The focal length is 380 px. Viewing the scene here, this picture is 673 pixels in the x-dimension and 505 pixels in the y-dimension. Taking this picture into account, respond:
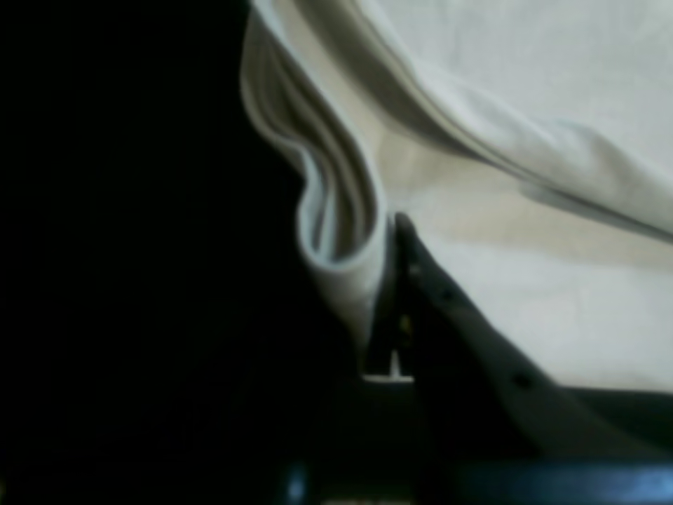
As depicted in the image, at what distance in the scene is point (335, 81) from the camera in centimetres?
12.3

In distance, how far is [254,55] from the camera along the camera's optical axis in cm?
11.6

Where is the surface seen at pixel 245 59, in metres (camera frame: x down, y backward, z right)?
(-0.057, -0.117, -0.027)

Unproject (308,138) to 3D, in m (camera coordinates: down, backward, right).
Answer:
(-0.034, -0.116, -0.008)

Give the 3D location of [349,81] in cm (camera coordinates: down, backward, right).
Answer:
(-5.6, -12.6, 0.5)

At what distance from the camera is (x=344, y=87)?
4.92 inches

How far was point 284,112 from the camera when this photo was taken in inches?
4.60

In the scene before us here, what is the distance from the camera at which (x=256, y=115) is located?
0.116 metres

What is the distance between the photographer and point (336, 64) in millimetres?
124

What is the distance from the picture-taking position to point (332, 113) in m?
0.113

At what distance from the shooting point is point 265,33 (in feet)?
0.378

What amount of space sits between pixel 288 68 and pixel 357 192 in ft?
0.139

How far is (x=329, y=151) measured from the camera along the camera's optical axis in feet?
0.373
